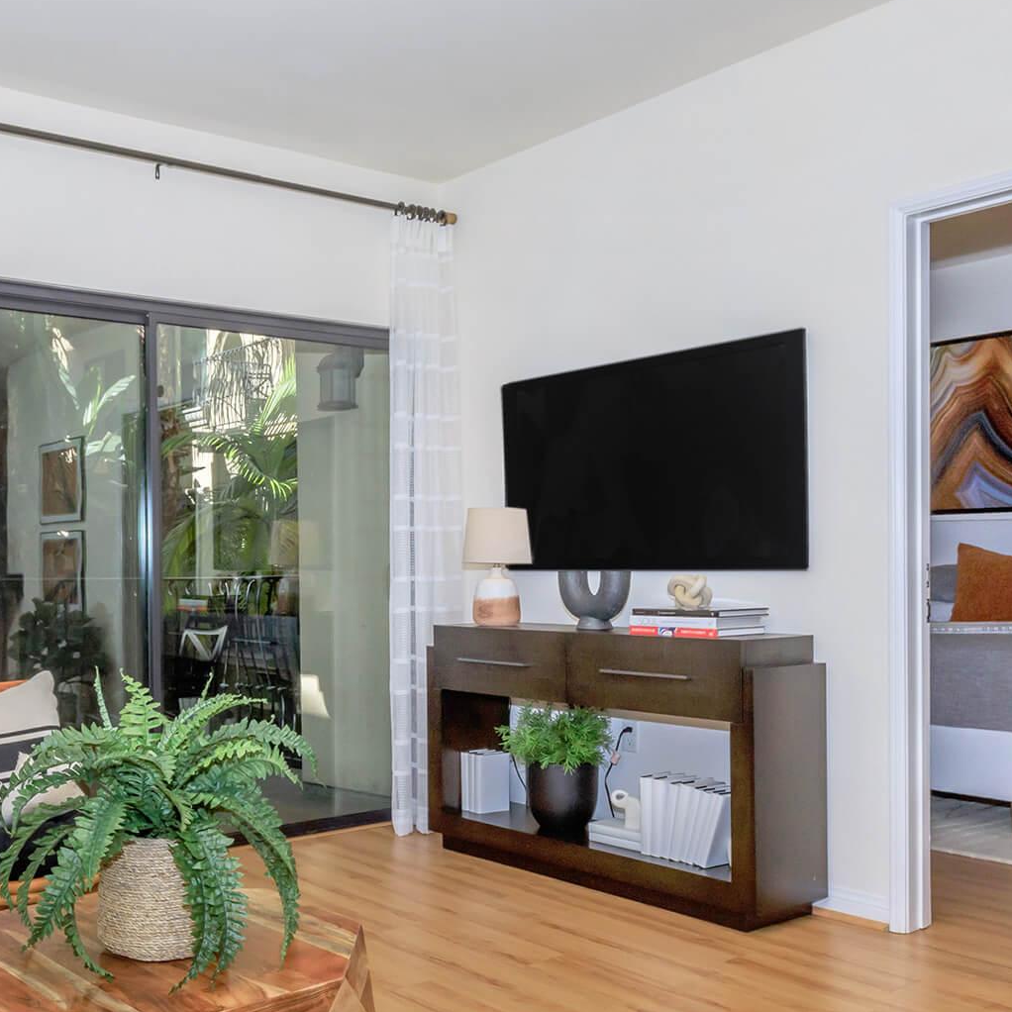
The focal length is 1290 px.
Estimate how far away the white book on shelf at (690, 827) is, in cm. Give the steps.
Endpoints: (696, 784), (683, 863)
True size ≈ 25.3 cm
Apparent size = sqrt((696 - 683)^2 + (863 - 784)^2) = 80 px
Distance from the camera = focal length * true size / apparent size = 1290 * 25.3 / 80 = 408.0 cm
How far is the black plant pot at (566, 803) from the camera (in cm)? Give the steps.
Endpoints: (583, 763), (582, 843)
True size ≈ 27.5 cm
Apparent size = sqrt((583 - 582)^2 + (843 - 763)^2) = 80 px
Distance from the camera = focal length * true size / apparent size = 1290 * 27.5 / 80 = 443.4 cm
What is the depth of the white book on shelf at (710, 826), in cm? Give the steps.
Endpoints: (711, 783), (704, 868)
True size ≈ 26.7 cm
Apparent size = sqrt((711 - 704)^2 + (868 - 783)^2) = 85 px
Distance from the camera = focal length * true size / apparent size = 1290 * 26.7 / 85 = 405.2 cm
